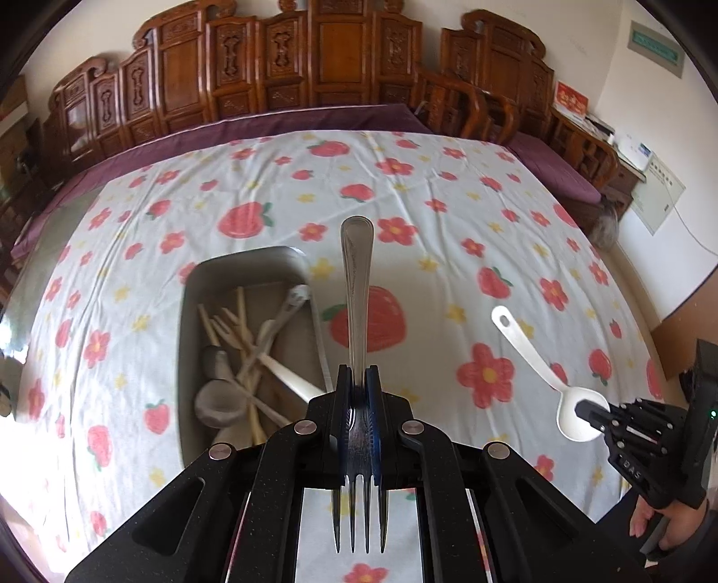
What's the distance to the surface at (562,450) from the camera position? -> 8.1 inches
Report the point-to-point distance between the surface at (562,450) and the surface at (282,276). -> 14.3 inches
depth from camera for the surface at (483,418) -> 9.0 inches
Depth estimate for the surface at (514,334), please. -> 7.2 inches
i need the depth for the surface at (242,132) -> 30.8 inches
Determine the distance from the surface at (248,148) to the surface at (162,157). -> 22.6 inches
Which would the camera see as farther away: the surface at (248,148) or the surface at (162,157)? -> the surface at (162,157)
